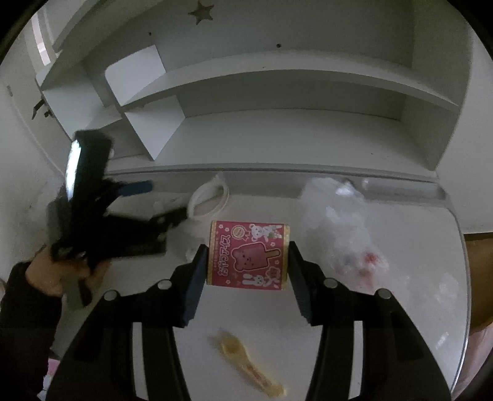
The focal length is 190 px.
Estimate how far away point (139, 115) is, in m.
0.25
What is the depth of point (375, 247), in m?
0.15
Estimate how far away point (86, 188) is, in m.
0.10
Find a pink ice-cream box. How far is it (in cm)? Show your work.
Pixel: (247, 254)
Edges: (209, 252), (287, 257)
Span in the image = √((287 - 209)² + (257 - 252)²) = 78 px
Real span ≈ 4.6 cm
Depth = focal length × real span / span in the image = 190 × 4.6 / 78 = 11.2 cm
